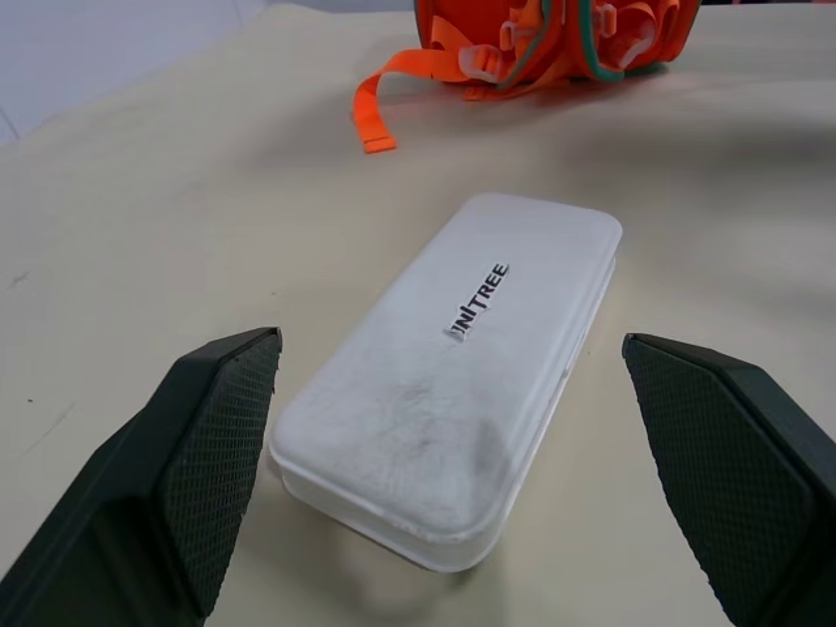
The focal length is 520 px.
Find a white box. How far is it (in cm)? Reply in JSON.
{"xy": [410, 438], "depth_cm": 13.7}
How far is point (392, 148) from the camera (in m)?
0.337
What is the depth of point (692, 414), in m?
0.079
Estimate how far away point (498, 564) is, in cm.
13.7
